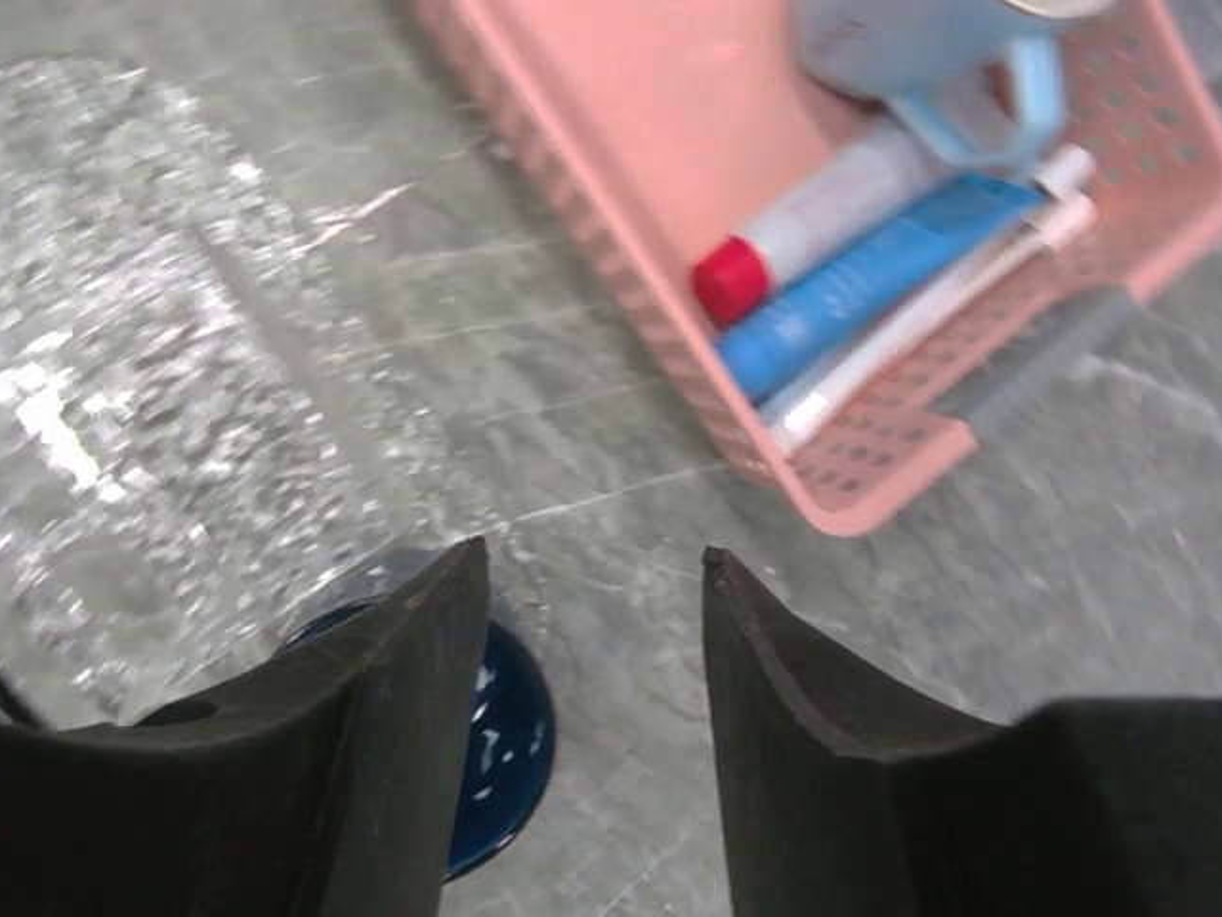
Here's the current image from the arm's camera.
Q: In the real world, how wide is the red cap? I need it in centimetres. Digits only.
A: 2.8
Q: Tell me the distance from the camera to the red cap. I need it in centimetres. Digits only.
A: 31.0
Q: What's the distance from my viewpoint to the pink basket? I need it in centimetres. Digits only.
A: 32.8
